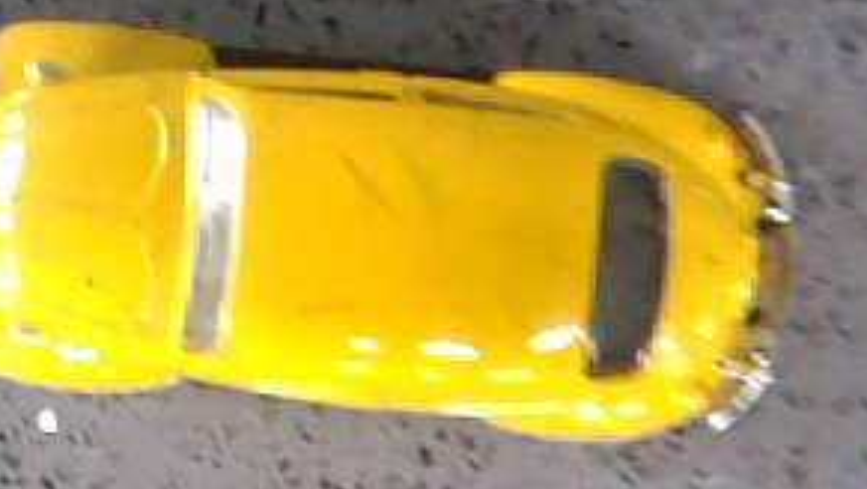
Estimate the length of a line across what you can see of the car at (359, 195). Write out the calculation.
Actual span ≈ 4.2 cm
Opposite edges: (339, 405), (373, 66)
Span in pixels = √((373 − 339)² + (405 − 66)²) = 341 px
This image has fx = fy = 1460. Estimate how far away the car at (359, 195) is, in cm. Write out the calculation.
Distance from the camera = focal length × actual span / span in pixels = 1460 × 4.2 / 341 = 18.0 cm
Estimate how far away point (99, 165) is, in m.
0.18
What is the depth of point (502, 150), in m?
0.17
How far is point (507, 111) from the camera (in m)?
0.18
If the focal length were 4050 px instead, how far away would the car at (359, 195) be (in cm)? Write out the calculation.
Distance from the camera = focal length × actual span / span in pixels = 4050 × 4.2 / 341 = 49.9 cm
